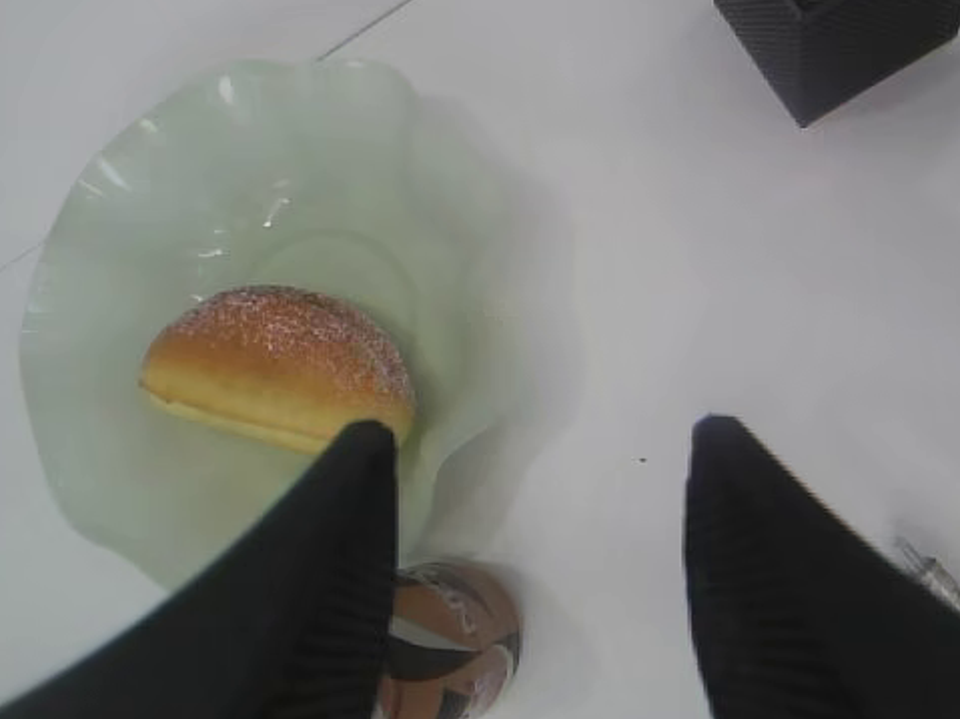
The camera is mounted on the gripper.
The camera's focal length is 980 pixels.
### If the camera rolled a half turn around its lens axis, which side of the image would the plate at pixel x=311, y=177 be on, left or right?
right

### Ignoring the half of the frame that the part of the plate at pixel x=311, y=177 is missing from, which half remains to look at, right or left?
left

